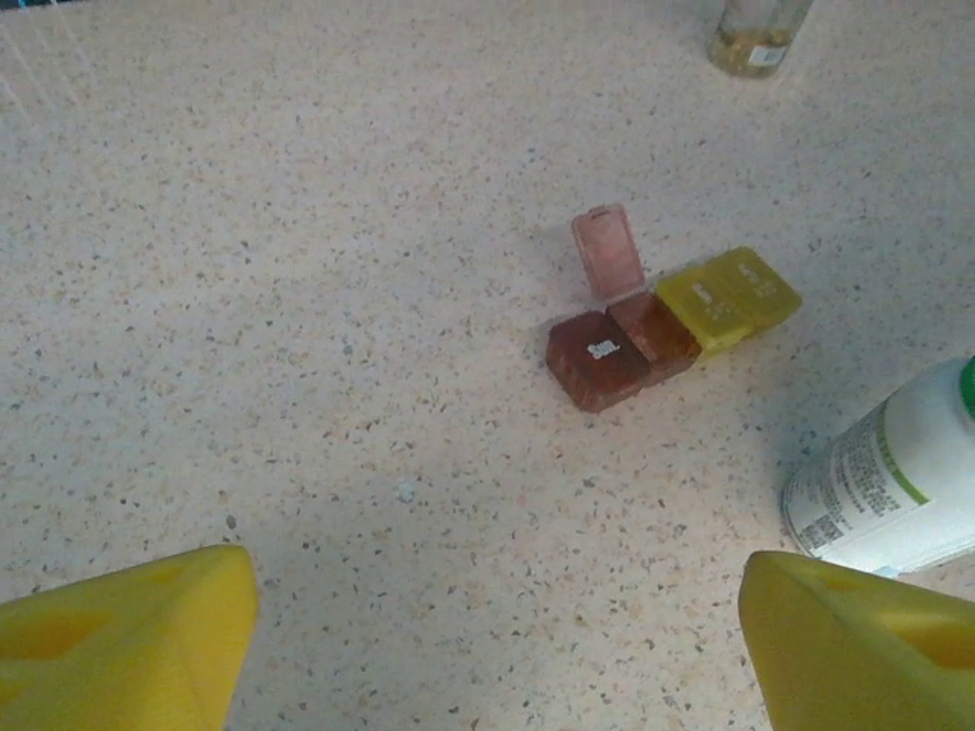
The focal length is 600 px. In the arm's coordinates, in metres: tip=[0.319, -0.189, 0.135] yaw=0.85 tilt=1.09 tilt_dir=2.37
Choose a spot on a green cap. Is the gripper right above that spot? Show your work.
Green cap: at (968, 387)
Going straight down, the gripper lands at: (459, 685)
Offset right in the image ≈ 0.134 m
Offset up in the image ≈ 0.064 m
Image right, in the arm's axes = (cos(yaw), sin(yaw)) = (cos(0.85), sin(0.85)) = (0.660, 0.751)
Image up, in the arm's axes = (-sin(yaw), cos(yaw)) = (-0.751, 0.660)
Move = offset right · image right + offset up · image up = 0.134 · (0.660, 0.751) + 0.064 · (-0.751, 0.660) = (0.040, 0.143) m
New position = tip + move = (0.319, -0.189) + (0.040, 0.143) = (0.359, -0.046) m
Length of the move = √(0.040² + 0.143²) = 0.148 m
Lined up (within 0.02 m)? 0.148 ≥ 0.02, so no
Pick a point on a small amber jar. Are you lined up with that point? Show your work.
Small amber jar: at (757, 28)
Going straight down, the gripper lands at: (459, 685)
Offset right in the image ≈ 0.177 m
Offset up in the image ≈ 0.378 m
Image right, in the arm's axes = (cos(yaw), sin(yaw)) = (cos(0.85), sin(0.85)) = (0.660, 0.751)
Image up, in the arm's axes = (-sin(yaw), cos(yaw)) = (-0.751, 0.660)
Move = offset right · image right + offset up · image up = 0.177 · (0.660, 0.751) + 0.378 · (-0.751, 0.660) = (-0.167, 0.382) m
New position = tip + move = (0.319, -0.189) + (-0.167, 0.382) = (0.152, 0.193) m
Length of the move = √((-0.167)² + 0.382²) = 0.417 m
Lined up (within 0.02 m)? 0.417 ≥ 0.02, so no
